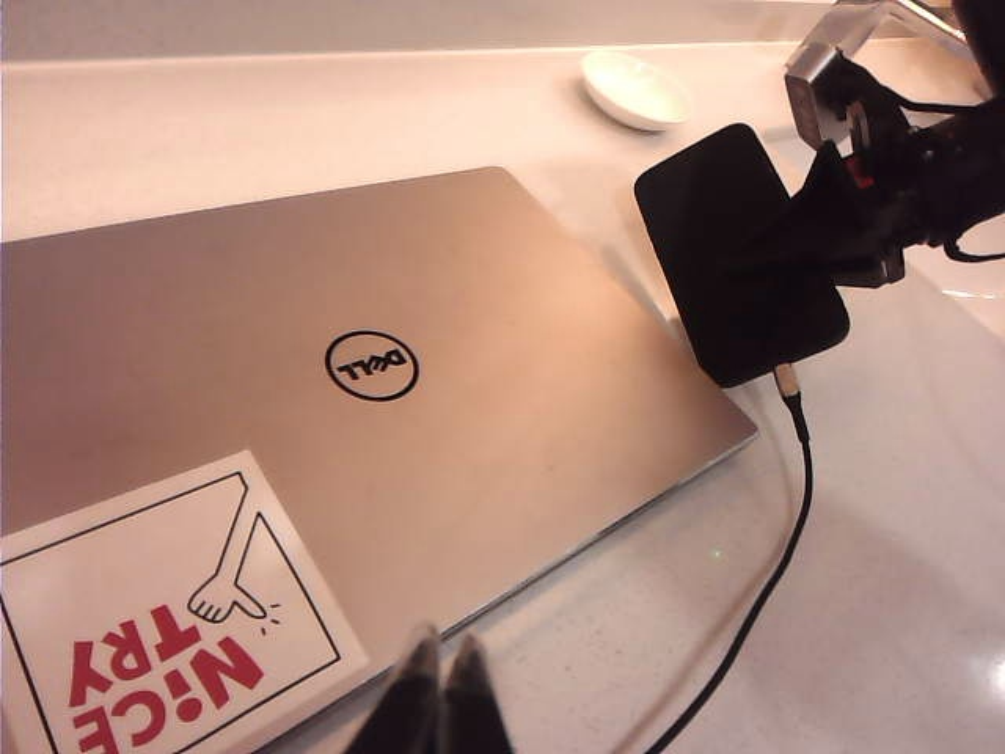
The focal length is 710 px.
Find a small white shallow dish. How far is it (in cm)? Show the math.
Location: (635, 90)
Edges: (581, 72), (686, 114)
Apparent size = √((686 − 581)² + (114 − 72)²) = 113 px
Actual size ≈ 9.7 cm
Depth = focal length × actual size / apparent size = 710 × 9.7 / 113 = 60.9 cm
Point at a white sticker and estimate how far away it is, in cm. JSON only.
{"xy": [149, 629], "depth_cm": 21.6}
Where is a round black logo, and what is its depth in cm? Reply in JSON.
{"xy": [372, 366], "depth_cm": 30.8}
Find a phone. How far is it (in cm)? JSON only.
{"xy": [738, 250], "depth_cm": 40.6}
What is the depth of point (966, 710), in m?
0.317
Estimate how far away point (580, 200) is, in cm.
49.0
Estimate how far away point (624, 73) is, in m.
0.622
